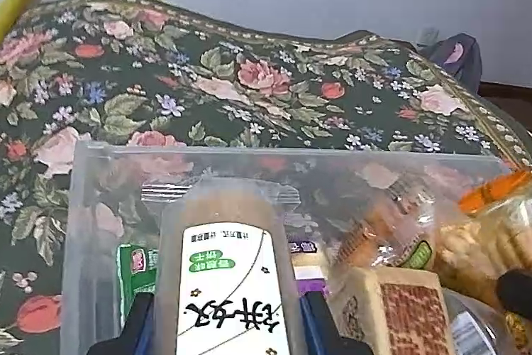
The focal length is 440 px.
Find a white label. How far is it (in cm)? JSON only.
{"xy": [233, 351], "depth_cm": 9.2}
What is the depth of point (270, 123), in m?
0.36
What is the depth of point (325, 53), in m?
0.54
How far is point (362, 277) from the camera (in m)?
0.15
